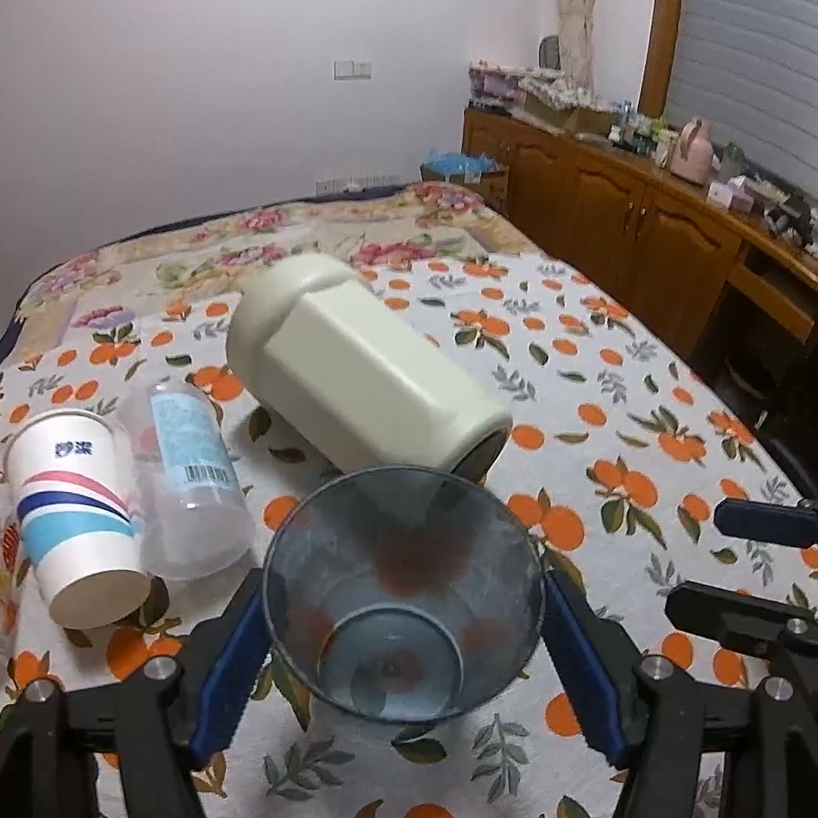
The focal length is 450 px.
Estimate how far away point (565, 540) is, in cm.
22.4
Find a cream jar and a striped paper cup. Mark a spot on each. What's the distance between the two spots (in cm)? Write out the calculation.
Cream jar: at (363, 371), depth ≈ 18.7 cm
Striped paper cup: at (76, 515), depth ≈ 14.8 cm
Offset in the image plane ≈ 13.2 cm
Depth offset = 18.7 - 14.8 = 3.9 cm
Total distance = √(offset in the image plane² + depth offset²) = √(13.2² + 3.9²) = 13.8 cm
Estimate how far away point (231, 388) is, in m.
0.28
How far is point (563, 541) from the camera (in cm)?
22.4
